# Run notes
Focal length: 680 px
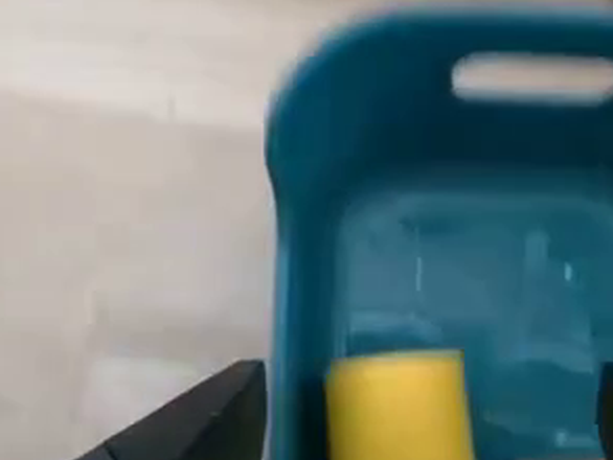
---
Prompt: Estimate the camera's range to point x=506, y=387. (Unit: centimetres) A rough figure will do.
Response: 15 cm

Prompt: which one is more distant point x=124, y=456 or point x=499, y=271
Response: point x=499, y=271

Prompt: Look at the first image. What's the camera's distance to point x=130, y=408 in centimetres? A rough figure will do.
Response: 16 cm

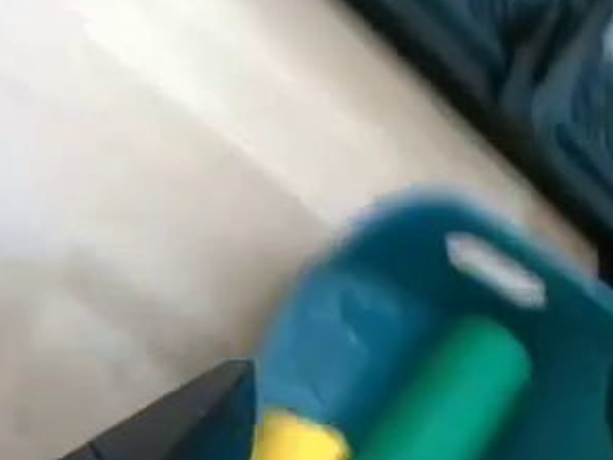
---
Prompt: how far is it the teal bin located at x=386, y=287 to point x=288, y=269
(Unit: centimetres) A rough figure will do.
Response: 3 cm

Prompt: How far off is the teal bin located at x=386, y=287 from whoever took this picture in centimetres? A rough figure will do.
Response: 21 cm

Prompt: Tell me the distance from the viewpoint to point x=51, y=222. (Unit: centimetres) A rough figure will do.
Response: 18 cm

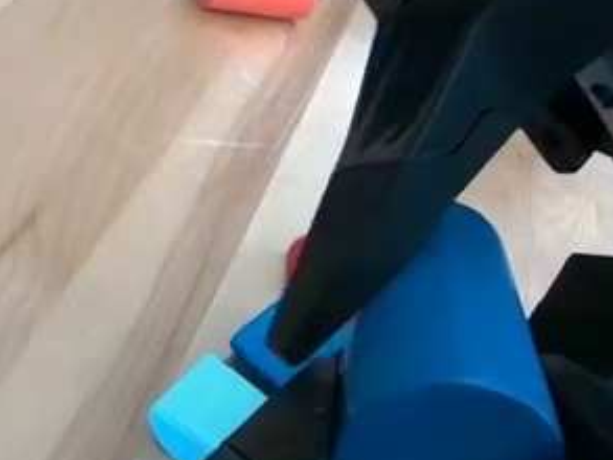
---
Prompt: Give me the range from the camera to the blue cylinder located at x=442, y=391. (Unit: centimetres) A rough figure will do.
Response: 8 cm

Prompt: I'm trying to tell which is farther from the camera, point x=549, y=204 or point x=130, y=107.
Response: point x=549, y=204

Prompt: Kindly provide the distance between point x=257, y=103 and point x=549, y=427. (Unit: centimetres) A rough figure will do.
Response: 29 cm

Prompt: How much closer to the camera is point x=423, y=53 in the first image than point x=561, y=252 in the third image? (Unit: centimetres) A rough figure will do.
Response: 25 cm

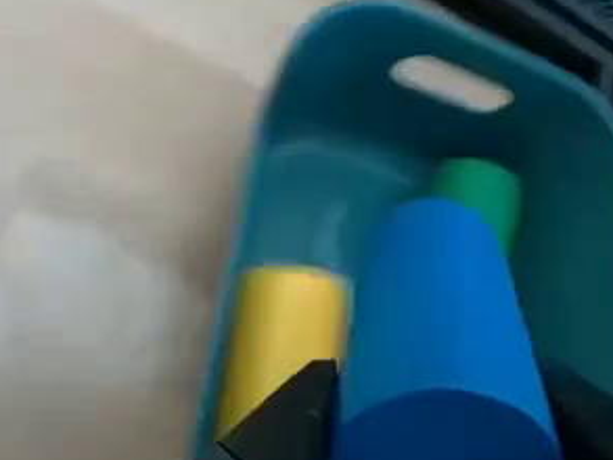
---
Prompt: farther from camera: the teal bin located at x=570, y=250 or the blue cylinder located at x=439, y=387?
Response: the teal bin

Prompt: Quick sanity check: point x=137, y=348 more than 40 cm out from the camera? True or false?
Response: false

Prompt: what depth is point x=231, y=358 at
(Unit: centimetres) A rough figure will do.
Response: 16 cm

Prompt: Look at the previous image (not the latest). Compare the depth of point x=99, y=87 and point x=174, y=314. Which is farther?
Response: point x=99, y=87

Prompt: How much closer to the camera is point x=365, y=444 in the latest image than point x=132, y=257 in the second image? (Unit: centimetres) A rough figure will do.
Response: 10 cm

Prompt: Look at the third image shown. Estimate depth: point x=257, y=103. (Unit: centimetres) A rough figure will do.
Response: 35 cm

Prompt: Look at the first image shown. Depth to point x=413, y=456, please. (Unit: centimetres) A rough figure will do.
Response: 12 cm

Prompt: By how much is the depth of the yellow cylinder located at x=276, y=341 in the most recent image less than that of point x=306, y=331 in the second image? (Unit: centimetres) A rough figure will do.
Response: 4 cm

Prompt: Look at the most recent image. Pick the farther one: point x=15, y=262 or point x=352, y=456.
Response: point x=15, y=262

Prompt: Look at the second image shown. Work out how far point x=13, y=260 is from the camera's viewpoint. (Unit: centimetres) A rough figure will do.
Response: 17 cm

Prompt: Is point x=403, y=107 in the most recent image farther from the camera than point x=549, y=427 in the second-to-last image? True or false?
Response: true

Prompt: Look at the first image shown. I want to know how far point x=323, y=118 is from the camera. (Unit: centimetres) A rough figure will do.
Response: 13 cm

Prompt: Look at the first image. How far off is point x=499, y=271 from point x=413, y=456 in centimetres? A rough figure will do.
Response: 5 cm

